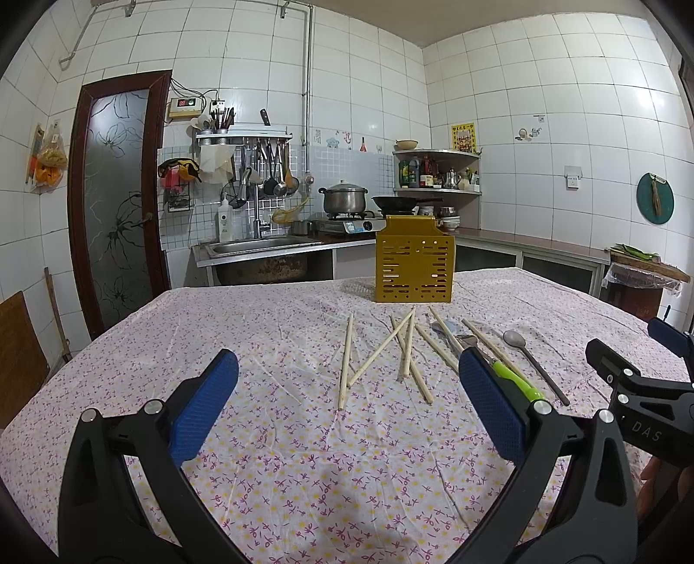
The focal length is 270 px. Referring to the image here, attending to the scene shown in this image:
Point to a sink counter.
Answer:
[260, 250]

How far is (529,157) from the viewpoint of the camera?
1.549 meters

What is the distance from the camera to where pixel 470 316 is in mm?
417

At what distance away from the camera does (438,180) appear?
6.598 ft

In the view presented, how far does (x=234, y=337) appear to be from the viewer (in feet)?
1.210

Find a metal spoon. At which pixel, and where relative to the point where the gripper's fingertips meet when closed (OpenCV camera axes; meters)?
(536, 365), offset (0.233, 0.074, 0.125)

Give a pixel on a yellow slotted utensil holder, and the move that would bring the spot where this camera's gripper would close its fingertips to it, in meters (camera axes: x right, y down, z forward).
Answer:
[414, 265], offset (0.129, -0.056, 0.364)

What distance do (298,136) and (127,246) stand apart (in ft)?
4.171

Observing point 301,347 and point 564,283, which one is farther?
point 564,283

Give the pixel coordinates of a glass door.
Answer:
(117, 195)

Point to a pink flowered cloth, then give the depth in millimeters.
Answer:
(260, 330), 394 millimeters

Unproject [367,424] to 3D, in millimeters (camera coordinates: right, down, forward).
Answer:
(18, 130, 211)

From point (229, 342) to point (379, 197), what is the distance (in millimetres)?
1510

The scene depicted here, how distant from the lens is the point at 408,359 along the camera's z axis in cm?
30.2

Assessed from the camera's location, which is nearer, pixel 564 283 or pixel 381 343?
pixel 381 343

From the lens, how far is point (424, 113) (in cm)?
217.7

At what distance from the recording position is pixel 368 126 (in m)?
1.869

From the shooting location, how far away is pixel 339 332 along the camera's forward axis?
15.46 inches

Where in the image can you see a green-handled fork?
(514, 378)

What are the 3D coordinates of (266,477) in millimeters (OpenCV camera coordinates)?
(-58, 146, 148)

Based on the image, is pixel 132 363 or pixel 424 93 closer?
pixel 132 363

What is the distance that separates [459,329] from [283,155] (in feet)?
4.873

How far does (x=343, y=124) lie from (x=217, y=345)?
6.136ft
